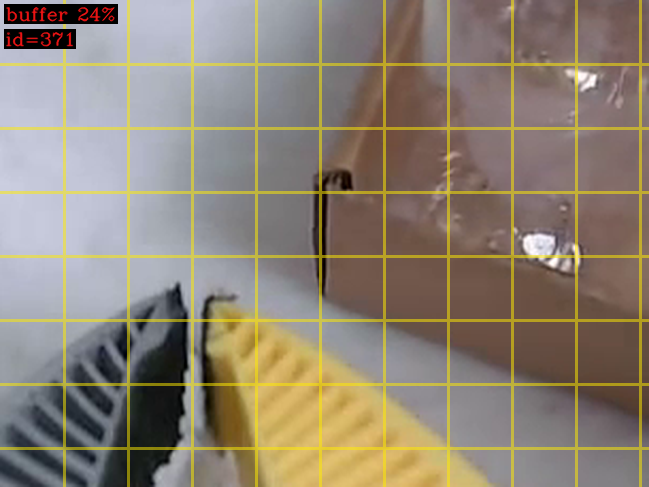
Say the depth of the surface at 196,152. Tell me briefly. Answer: Around 18.3 cm.
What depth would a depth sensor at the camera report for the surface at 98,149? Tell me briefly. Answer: Roughly 18.1 cm from the viewpoint.
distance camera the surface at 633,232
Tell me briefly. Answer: 18.2 cm or so.
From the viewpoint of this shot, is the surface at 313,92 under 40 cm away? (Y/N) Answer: Y
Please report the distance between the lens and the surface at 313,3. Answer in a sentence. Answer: The camera is 19.6 cm from the surface at 313,3.
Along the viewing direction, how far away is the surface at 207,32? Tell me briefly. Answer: Roughly 19.1 cm from the viewpoint.
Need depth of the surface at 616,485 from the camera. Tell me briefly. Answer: 17.1 cm from the camera.
